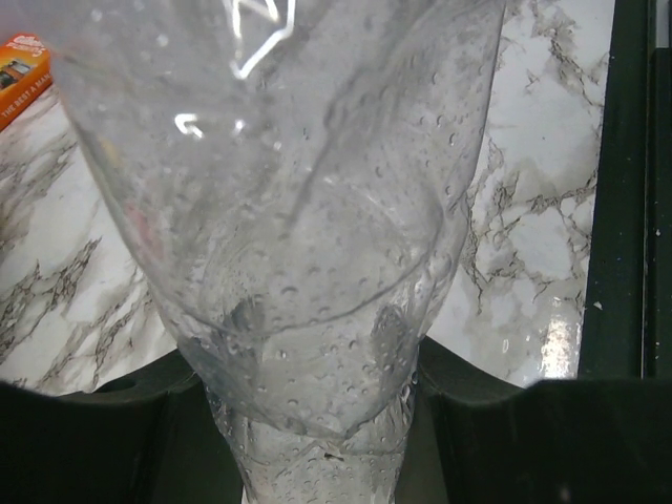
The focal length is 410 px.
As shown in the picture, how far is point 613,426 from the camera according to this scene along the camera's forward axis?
0.104 ft

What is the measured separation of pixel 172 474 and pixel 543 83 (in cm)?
41.3

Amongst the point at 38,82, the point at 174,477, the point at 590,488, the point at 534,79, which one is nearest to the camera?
the point at 590,488

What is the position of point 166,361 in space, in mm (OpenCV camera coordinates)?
(-38, 23, 90)

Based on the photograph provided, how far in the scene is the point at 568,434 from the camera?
33mm

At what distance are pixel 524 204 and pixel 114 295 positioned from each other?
1.054 feet

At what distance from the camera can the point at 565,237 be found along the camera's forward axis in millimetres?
283

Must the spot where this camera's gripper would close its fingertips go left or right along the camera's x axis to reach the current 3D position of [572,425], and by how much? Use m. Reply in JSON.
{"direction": "right", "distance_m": 0.025}

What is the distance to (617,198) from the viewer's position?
299mm

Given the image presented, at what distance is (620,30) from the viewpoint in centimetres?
39.0

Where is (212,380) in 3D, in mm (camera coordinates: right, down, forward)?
(-27, 26, 86)

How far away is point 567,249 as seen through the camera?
278 millimetres

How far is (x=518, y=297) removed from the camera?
0.875 feet

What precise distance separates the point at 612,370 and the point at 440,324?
0.102m

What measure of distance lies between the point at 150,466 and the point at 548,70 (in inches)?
17.00

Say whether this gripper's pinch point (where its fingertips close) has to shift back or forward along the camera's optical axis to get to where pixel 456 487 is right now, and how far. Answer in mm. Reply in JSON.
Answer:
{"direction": "back", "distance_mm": 88}

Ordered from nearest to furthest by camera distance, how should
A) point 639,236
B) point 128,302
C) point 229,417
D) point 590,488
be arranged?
point 590,488, point 229,417, point 639,236, point 128,302

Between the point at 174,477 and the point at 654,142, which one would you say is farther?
the point at 654,142

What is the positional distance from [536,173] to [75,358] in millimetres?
372

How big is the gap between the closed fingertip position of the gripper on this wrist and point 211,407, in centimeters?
6.6

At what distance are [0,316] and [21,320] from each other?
0.86 inches

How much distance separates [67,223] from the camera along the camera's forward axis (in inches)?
14.70

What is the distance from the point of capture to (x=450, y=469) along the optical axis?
0.060 meters

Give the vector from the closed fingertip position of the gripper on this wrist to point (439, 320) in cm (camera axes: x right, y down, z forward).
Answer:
(7.2, 2.3, 11.8)

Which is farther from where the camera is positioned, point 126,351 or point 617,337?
point 126,351

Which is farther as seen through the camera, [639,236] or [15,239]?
[15,239]

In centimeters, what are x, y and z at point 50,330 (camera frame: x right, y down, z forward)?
(-22.2, 5.6, 31.4)
